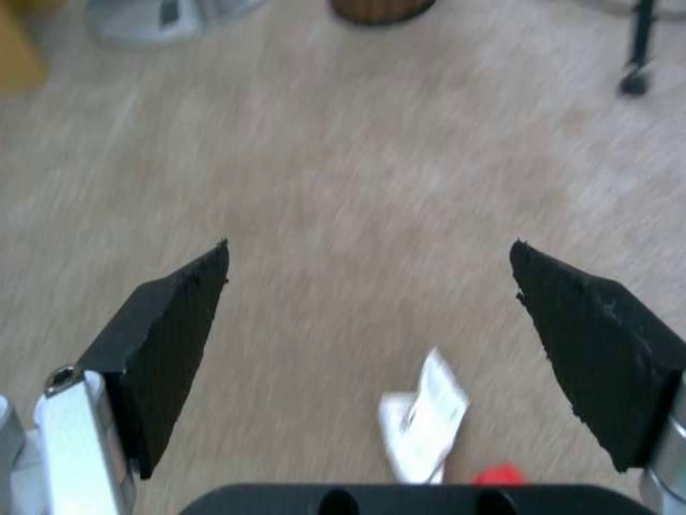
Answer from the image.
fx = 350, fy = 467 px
Say the depth of pixel x=557, y=96.
[1] 980 mm
[2] 248 mm
[3] 493 mm
Answer:
[3]
Depth of pixel x=158, y=400 from the viewer?
[1] 79 mm
[2] 41 mm
Answer:
[1]
Estimate depth: pixel x=551, y=109.
[1] 2315 mm
[2] 1057 mm
[3] 483 mm
Answer:
[3]
Guess how far pixel x=87, y=244 is from the lens.
[1] 486 mm
[2] 81 mm
[3] 147 mm
[4] 267 mm
Answer:
[1]
